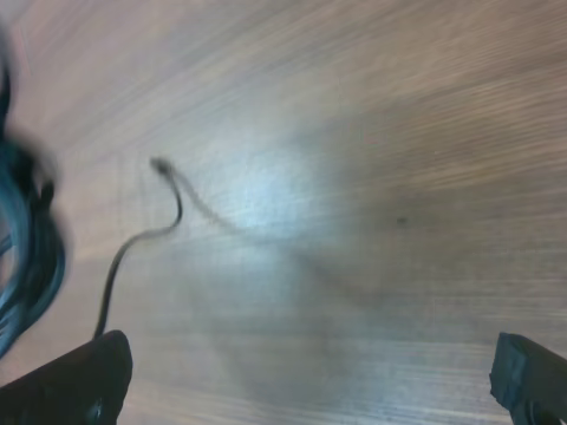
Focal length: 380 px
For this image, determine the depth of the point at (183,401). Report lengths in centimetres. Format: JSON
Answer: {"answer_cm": 32.5}
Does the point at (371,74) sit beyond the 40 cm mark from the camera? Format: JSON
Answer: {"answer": false}
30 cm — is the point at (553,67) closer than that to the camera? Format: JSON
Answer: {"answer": true}
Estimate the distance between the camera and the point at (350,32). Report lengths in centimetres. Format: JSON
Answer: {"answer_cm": 24.6}
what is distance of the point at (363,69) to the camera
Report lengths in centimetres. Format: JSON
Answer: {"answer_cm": 23.8}
